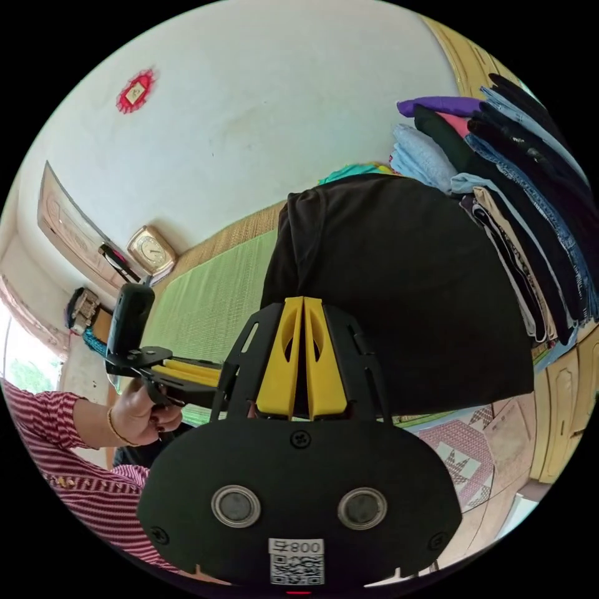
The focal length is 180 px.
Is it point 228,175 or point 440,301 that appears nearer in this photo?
point 440,301

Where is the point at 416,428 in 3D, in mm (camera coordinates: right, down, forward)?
(252, 275, 286)

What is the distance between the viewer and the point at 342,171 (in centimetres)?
71.8

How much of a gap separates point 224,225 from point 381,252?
1155 millimetres

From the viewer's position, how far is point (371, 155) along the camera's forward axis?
27.91 inches

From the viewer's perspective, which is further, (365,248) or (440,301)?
(365,248)

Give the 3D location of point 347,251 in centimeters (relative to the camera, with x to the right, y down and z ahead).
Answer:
(6.0, -7.2, 22.6)

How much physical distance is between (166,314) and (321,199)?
105.9 cm

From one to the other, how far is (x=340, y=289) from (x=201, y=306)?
74.6 centimetres

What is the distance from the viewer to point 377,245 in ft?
0.718

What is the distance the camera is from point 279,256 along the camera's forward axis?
257mm

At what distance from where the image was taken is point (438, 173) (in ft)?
1.303

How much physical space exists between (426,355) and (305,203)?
29.9 centimetres

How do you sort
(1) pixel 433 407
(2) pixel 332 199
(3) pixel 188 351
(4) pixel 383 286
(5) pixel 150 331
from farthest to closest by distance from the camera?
1. (5) pixel 150 331
2. (3) pixel 188 351
3. (2) pixel 332 199
4. (4) pixel 383 286
5. (1) pixel 433 407

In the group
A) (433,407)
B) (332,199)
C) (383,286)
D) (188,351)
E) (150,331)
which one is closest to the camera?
(433,407)

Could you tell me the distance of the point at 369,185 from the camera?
285 mm

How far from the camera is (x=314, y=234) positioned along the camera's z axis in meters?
0.247

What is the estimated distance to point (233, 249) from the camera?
868 millimetres

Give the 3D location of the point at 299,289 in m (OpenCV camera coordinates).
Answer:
(-0.005, -0.019, 0.225)

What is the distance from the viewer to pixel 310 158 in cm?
74.4

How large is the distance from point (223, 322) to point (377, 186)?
0.634 metres

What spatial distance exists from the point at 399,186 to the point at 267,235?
0.653 metres

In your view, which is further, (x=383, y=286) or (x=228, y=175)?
(x=228, y=175)
